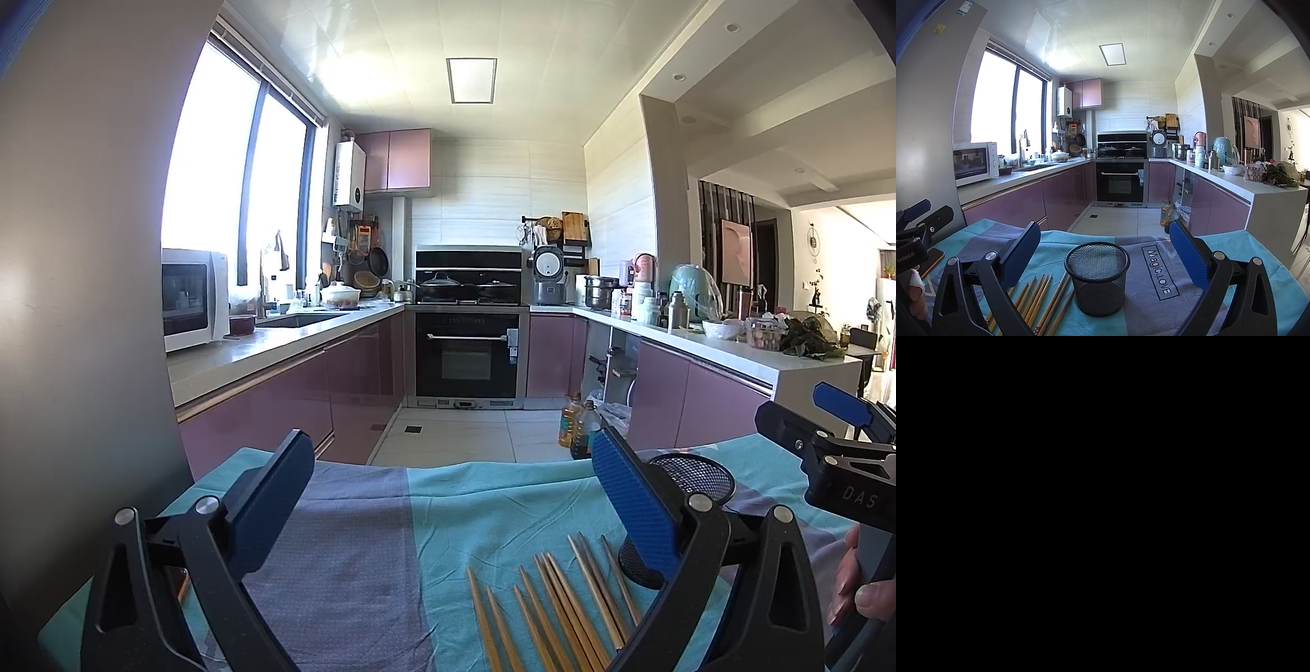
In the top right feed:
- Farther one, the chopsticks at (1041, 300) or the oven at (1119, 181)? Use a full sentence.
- Measured from the camera, the farther of the chopsticks at (1041, 300) and the oven at (1119, 181) is the oven.
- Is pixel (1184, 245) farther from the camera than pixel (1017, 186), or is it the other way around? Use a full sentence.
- In this photo, of pixel (1184, 245) and pixel (1017, 186), the more distant one is pixel (1017, 186).
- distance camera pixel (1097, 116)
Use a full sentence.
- Pixel (1097, 116) lies at roughly 2.89 m from the camera.
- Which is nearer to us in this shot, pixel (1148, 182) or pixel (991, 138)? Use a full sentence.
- Comparing how far pixel (1148, 182) and pixel (991, 138) are from the camera, the nearer is pixel (991, 138).
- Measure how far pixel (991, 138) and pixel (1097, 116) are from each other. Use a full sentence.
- In the real scene, pixel (991, 138) and pixel (1097, 116) are separated by 2.05 m, point to point.
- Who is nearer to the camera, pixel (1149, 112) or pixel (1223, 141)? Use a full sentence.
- Between pixel (1149, 112) and pixel (1223, 141), the one that comes first in depth is pixel (1223, 141).
